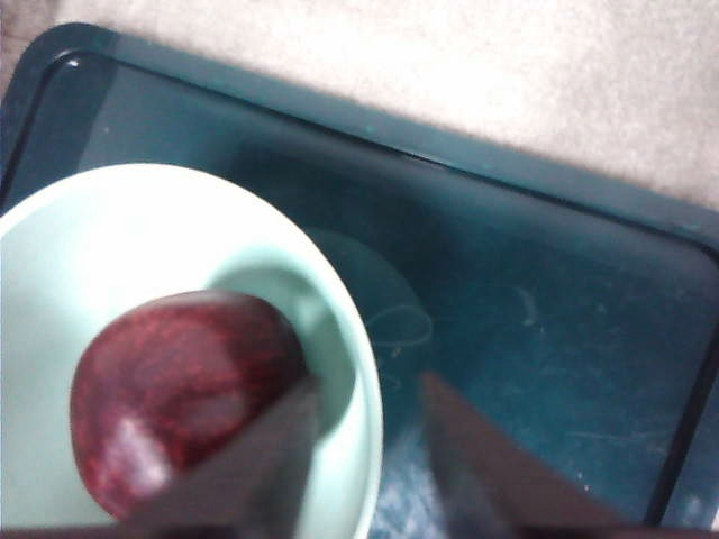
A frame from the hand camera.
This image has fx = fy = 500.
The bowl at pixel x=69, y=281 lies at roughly 14.2 centimeters from the camera.
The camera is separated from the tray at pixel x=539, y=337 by 15.1 centimeters.
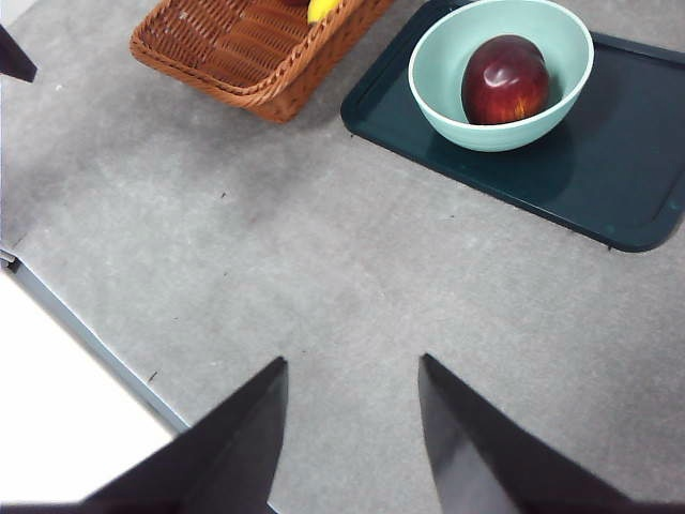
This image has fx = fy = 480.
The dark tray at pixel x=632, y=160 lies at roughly 33.0 centimeters from the camera.
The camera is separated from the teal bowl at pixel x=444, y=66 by 37.0 centimeters.
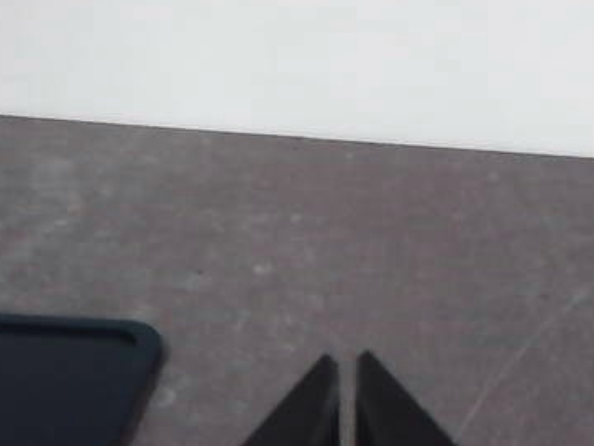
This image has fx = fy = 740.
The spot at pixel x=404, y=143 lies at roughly 72.0 centimeters from the camera.
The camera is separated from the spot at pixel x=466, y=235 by 54.9 centimeters.
